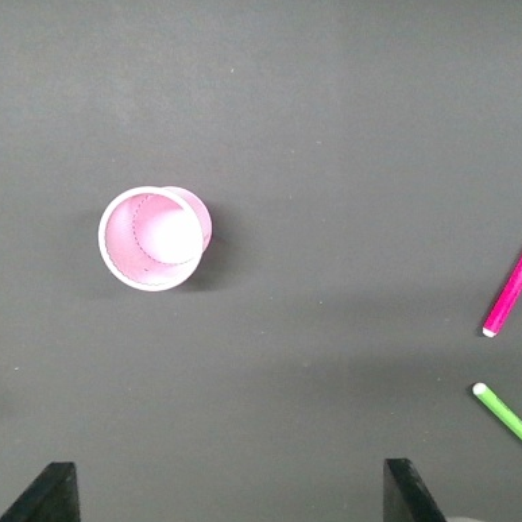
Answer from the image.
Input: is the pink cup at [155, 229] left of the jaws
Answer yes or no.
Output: yes
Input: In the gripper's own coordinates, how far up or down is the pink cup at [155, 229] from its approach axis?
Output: up 9.8 centimetres
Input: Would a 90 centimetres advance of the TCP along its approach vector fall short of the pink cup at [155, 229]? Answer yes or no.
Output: no
